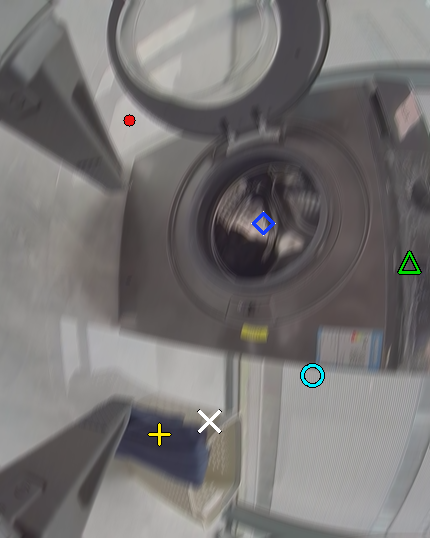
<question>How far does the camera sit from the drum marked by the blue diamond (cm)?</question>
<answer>69.8</answer>
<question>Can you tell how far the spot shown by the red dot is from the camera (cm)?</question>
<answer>71.7</answer>
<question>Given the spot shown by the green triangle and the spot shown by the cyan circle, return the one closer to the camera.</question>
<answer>spot shown by the green triangle</answer>
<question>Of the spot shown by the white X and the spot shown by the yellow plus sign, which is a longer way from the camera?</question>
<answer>spot shown by the white X</answer>
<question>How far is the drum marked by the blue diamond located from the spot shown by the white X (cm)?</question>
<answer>64.2</answer>
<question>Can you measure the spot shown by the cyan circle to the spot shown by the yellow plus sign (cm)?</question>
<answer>90.6</answer>
